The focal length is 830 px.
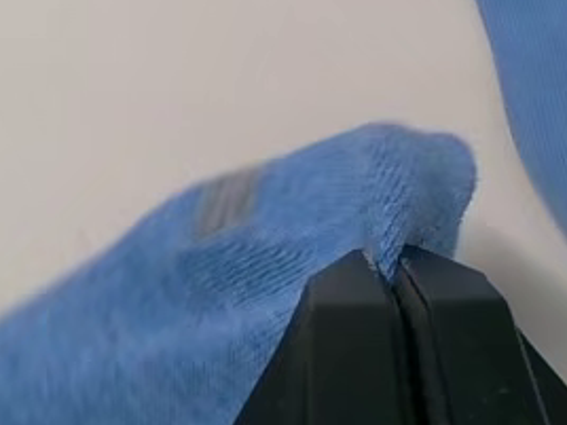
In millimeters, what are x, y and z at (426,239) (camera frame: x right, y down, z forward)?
(20, 4, 115)

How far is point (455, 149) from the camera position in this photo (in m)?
0.130

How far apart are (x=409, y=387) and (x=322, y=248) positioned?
0.167 ft

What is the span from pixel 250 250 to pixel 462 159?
0.118 ft

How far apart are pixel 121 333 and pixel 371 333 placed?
0.072m

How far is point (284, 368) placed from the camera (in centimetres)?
7.5

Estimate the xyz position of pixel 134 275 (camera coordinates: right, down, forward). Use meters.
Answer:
(-0.024, 0.010, 0.139)

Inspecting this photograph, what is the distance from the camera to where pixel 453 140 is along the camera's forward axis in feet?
0.431

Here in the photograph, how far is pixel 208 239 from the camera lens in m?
0.131

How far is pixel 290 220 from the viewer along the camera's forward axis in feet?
0.411

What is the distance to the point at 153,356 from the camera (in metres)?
0.132

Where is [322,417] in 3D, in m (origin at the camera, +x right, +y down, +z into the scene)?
(0.003, 0.016, 0.065)

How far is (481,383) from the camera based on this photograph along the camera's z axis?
6.8cm

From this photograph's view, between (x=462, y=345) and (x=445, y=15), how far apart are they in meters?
0.136

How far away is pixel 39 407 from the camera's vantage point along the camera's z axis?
0.137 metres

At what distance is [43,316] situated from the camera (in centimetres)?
14.7
